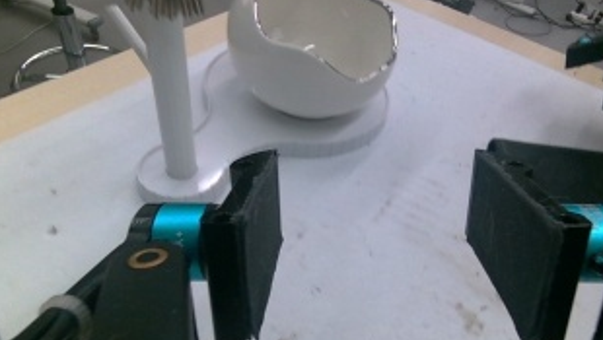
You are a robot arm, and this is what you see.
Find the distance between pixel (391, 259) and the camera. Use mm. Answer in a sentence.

From where the picture was taken, pixel (391, 259) is about 277mm away.

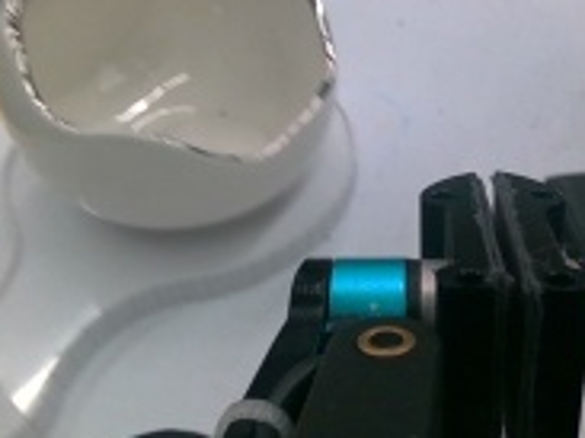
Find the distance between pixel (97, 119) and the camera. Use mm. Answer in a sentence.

From where the picture was taken, pixel (97, 119) is about 338mm away.

